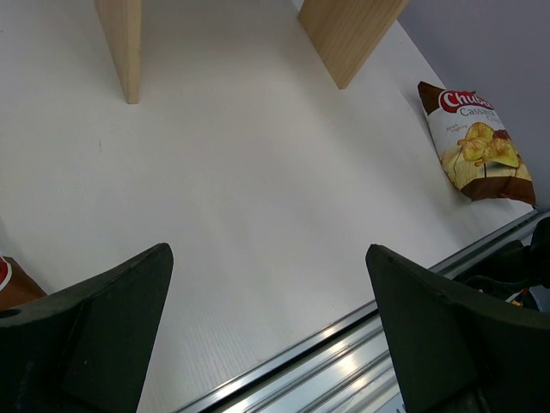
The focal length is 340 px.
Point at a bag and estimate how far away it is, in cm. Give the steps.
Location: (482, 163)
Endpoints: (441, 163), (504, 128)
Apparent size = sqrt((504 - 441)^2 + (163 - 128)^2) = 72 px
Real size ≈ 12.9 cm
Distance from the camera = focal length * real size / apparent size = 340 * 12.9 / 72 = 60.9 cm
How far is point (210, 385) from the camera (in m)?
0.347
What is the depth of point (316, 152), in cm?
54.7
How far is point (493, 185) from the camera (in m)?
0.590
